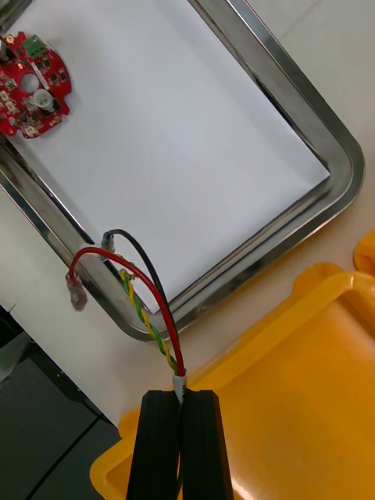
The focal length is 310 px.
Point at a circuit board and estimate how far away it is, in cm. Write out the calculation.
Pixel: (19, 86)
Edges: (35, 35), (35, 137)
Size in the image = 137 − 35 = 102 px
Physical size ≈ 8.9 cm
Depth = focal length × physical size ÷ size in the image = 310 × 8.9 ÷ 102 = 27.0 cm
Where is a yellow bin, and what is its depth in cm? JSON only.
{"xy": [300, 400], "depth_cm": 31.2}
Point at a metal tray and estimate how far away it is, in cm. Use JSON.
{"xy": [237, 26], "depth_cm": 24.4}
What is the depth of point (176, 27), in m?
0.267
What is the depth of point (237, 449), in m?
0.330
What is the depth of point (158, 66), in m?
0.274
